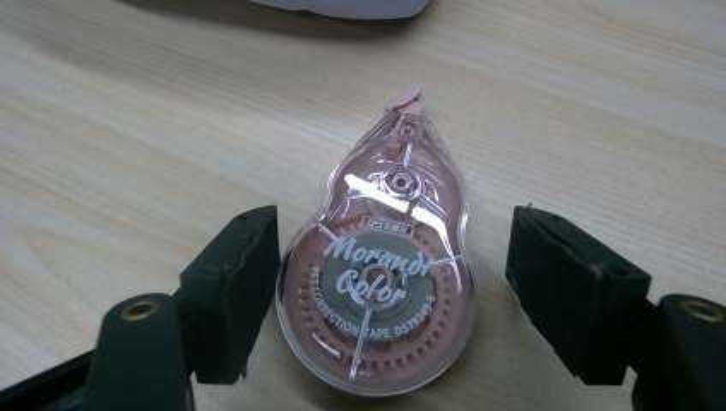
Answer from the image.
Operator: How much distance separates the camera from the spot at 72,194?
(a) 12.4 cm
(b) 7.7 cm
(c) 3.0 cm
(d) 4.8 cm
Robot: (a) 12.4 cm
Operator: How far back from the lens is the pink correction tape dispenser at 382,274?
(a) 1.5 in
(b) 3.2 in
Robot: (b) 3.2 in
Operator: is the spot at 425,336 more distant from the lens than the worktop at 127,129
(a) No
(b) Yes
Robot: (a) No
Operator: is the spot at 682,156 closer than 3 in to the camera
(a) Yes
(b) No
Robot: (b) No
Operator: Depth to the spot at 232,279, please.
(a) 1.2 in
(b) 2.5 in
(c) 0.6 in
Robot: (b) 2.5 in
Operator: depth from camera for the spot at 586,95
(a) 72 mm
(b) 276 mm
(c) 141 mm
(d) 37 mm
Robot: (c) 141 mm
